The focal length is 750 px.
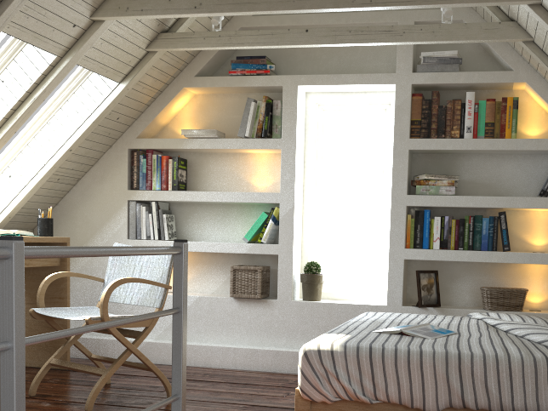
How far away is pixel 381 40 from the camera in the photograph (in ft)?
13.3

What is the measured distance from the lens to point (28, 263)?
428 cm

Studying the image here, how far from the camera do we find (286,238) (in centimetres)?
471

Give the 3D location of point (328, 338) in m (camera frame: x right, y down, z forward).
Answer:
(0.21, 0.52, 2.90)

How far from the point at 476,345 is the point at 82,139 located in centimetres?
284

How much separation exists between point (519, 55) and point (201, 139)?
1986mm

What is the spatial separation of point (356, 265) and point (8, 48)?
7.90 ft

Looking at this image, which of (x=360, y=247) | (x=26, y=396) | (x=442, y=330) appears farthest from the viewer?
(x=360, y=247)

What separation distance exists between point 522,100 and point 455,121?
0.44 metres

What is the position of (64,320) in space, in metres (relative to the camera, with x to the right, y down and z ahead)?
(-1.27, 0.70, 4.57)

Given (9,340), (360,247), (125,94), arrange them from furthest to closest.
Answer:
1. (360,247)
2. (125,94)
3. (9,340)

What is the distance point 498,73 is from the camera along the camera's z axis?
4.40m

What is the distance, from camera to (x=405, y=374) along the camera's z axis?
2.61 m

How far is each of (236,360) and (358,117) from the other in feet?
5.78

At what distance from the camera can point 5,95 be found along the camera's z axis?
157 inches

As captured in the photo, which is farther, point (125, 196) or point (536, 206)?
point (125, 196)

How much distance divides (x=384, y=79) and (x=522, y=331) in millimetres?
2021

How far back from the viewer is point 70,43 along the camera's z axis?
3.92m

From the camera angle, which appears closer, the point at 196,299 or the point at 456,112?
the point at 456,112

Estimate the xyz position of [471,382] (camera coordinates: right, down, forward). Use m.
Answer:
(0.70, 0.62, 2.55)

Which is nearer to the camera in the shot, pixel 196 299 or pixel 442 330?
pixel 442 330

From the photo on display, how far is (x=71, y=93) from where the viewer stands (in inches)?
181

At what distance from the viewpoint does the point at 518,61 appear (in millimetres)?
4372
